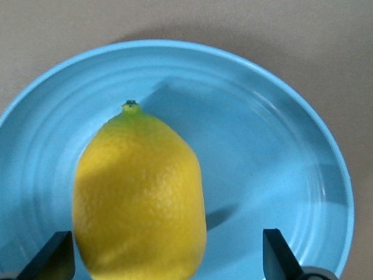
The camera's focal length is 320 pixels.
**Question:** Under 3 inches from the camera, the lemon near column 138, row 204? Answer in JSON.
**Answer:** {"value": false}

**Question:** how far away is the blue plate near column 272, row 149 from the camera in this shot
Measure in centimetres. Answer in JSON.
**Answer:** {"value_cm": 17.2}

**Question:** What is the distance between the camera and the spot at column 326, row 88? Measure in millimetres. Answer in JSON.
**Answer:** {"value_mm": 171}

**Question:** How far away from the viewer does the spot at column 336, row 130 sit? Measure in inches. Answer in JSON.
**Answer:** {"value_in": 7.0}

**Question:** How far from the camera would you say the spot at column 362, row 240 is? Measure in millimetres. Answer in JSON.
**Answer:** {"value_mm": 201}

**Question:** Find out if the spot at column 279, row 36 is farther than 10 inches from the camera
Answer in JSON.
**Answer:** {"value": false}

